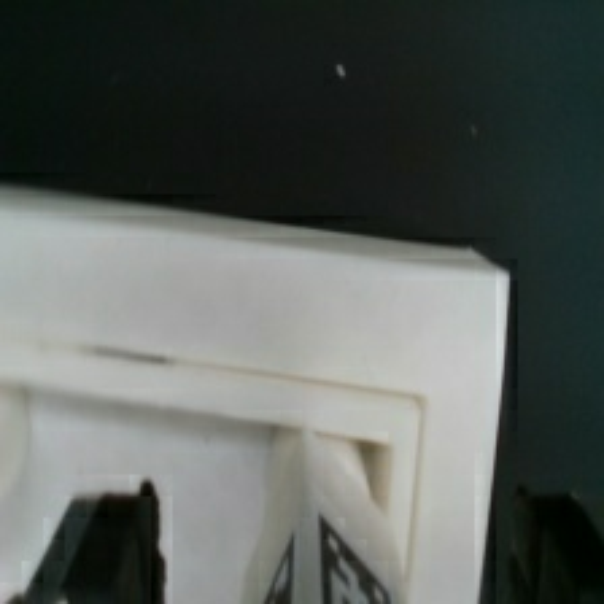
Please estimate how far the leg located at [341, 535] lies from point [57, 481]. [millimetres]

104 millimeters

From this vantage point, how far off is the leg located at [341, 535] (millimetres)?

94 millimeters

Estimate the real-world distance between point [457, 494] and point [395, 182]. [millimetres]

57 millimeters

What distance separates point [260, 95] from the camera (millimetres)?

134 millimeters

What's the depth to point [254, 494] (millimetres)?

147 millimeters

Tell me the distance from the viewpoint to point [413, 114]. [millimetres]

135 millimeters

